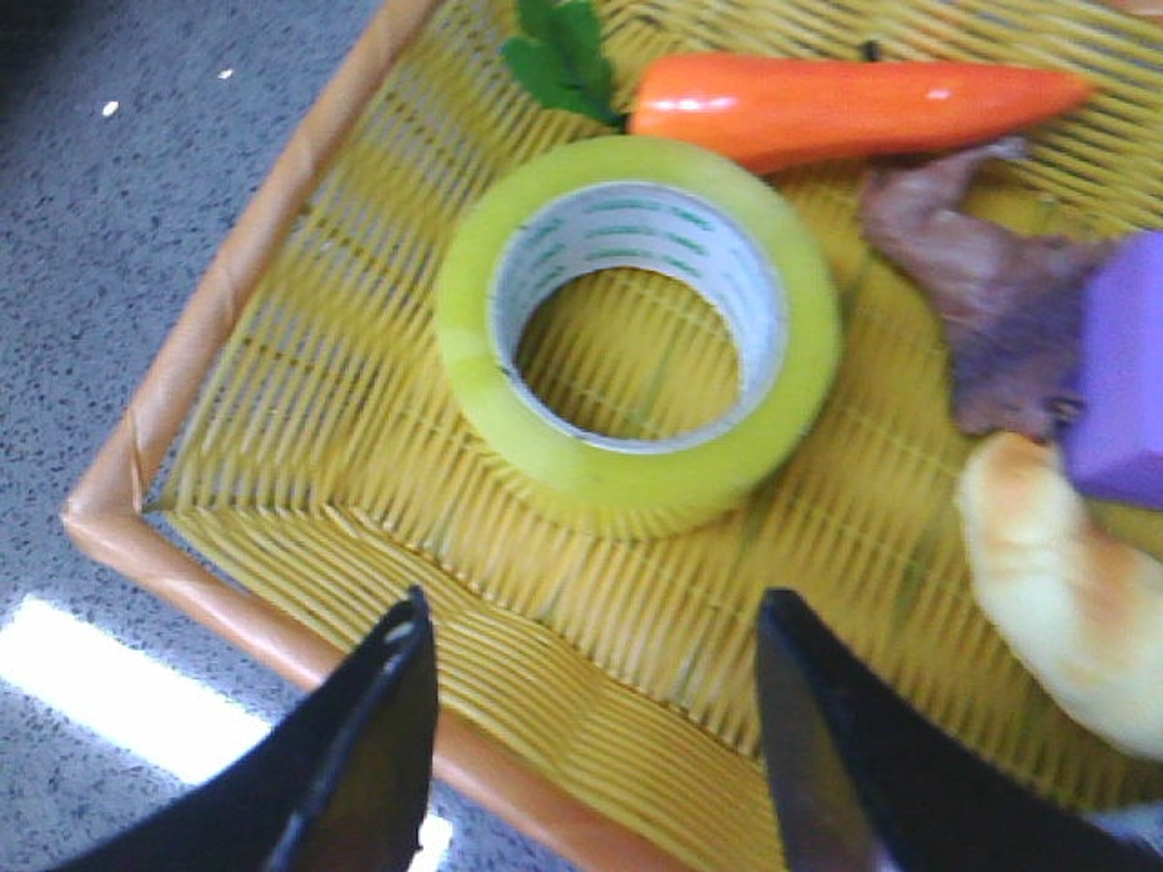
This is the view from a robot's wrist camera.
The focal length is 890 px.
Question: At what distance from the camera does the yellow basket appear?
Answer: approximately 26.7 cm

Question: At what distance from the camera does the purple block appear?
Answer: approximately 24.0 cm

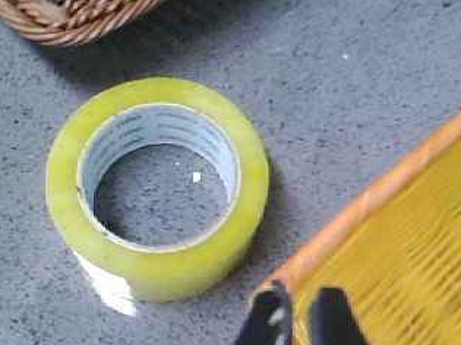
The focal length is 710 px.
Question: At what distance from the camera does the tape appear?
Answer: approximately 37.8 cm

